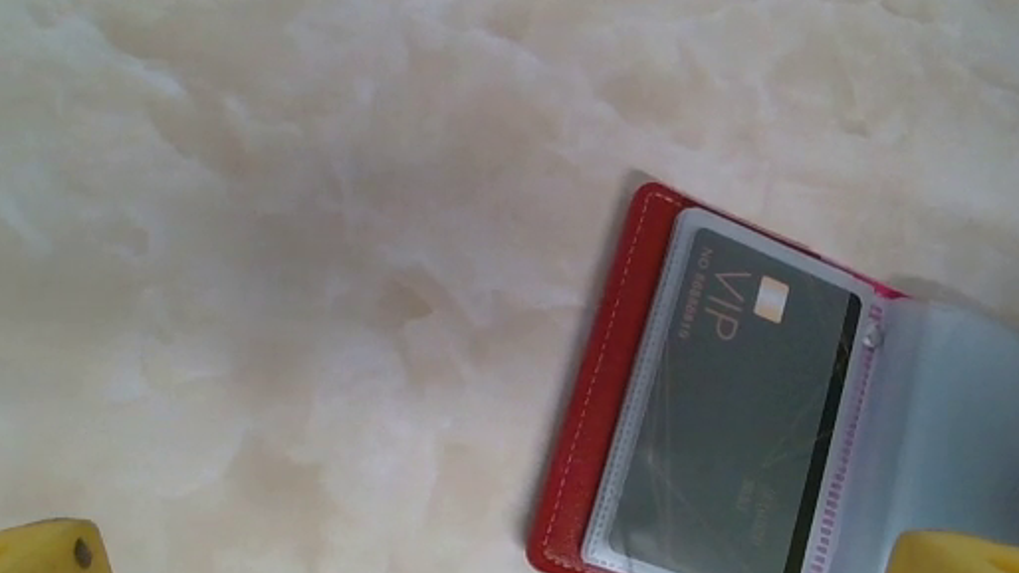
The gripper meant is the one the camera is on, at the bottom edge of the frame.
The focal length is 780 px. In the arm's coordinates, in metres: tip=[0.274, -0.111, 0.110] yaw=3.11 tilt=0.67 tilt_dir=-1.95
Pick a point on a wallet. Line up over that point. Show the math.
Wallet: at (778, 413)
Where the gripper would land: (387, 488)
Offset right in the picture ≈ 0.099 m
Offset up in the picture ≈ 0.018 m
Picture right, in the arm's axes = (cos(yaw), sin(yaw)) = (cos(3.11), sin(3.11)) = (-1.000, 0.032)
Picture up, in the arm's axes = (-sin(yaw), cos(yaw)) = (-0.032, -1.000)
Move = offset right · picture right + offset up · picture up = 0.099 · (-1.000, 0.032) + 0.018 · (-0.032, -1.000) = (-0.100, -0.015) m
Target = tip + move = (0.274, -0.111) + (-0.100, -0.015) = (0.174, -0.126) m
Length of the move = √((-0.100)² + (-0.015)²) = 0.101 m
Lined up already (within 0.02 m)? 0.101 ≥ 0.02, so no
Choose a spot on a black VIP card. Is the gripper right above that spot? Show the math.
Black VIP card: at (722, 486)
Where the gripper would land: (387, 488)
Offset right in the picture ≈ 0.083 m
Offset up in the picture ≈ 0.000 m
Picture right, in the arm's axes = (cos(yaw), sin(yaw)) = (cos(3.11), sin(3.11)) = (-1.000, 0.032)
Picture up, in the arm's axes = (-sin(yaw), cos(yaw)) = (-0.032, -1.000)
Move = offset right · picture right + offset up · picture up = 0.083 · (-1.000, 0.032) + 0.000 · (-0.032, -1.000) = (-0.083, 0.003) m
Target = tip + move = (0.274, -0.111) + (-0.083, 0.003) = (0.191, -0.108) m
Length of the move = √((-0.083)² + 0.003²) = 0.083 m
Lined up (within 0.02 m)? 0.083 ≥ 0.02, so no
